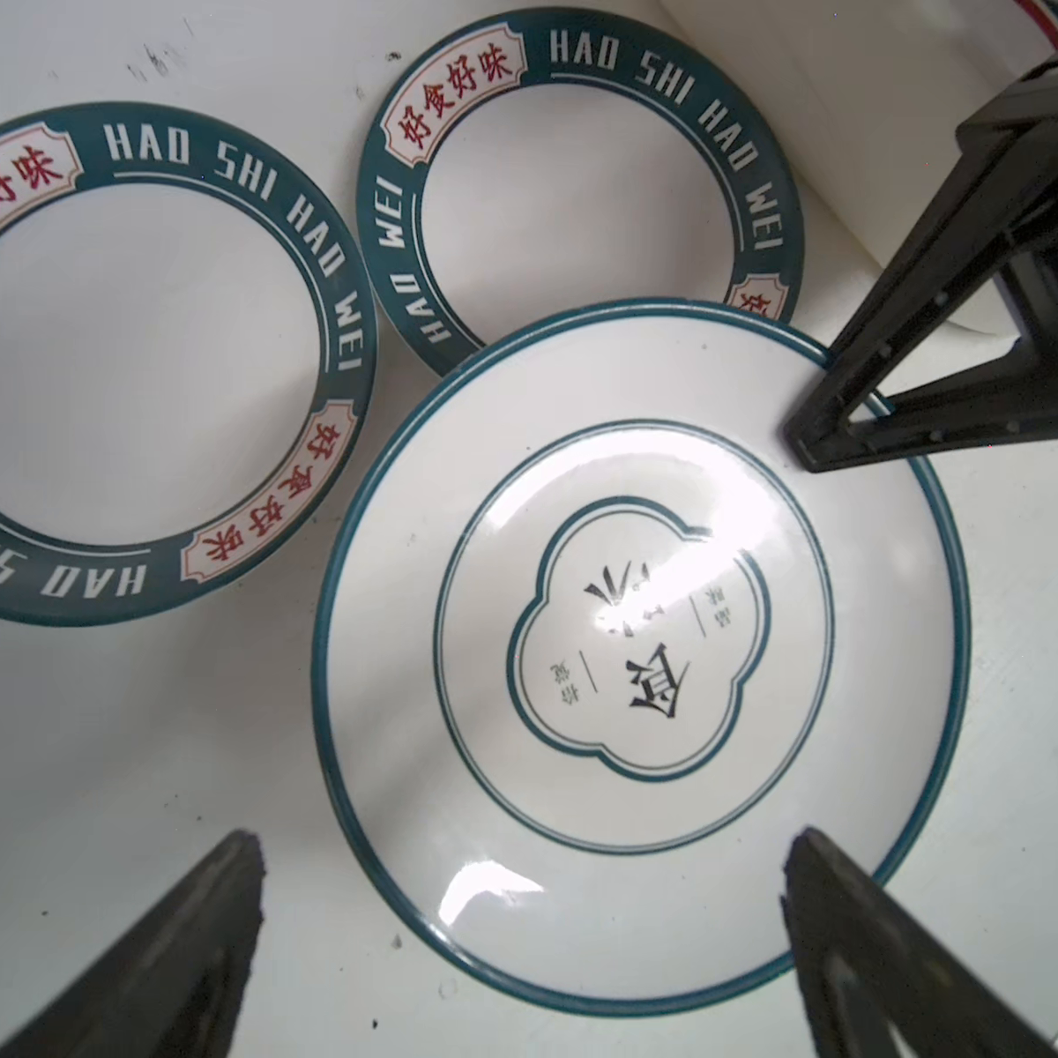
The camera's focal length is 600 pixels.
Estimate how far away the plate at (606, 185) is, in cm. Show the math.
True size: about 17.9 cm
Edges: (357, 211), (777, 145)
Size in pixels = sqrt((777 - 357)^2 + (211 - 145)^2) = 425 px
Distance from the camera = focal length * true size / size in pixels = 600 * 17.9 / 425 = 25.3 cm
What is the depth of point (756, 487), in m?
0.17
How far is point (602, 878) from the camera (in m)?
0.16
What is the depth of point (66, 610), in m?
0.19
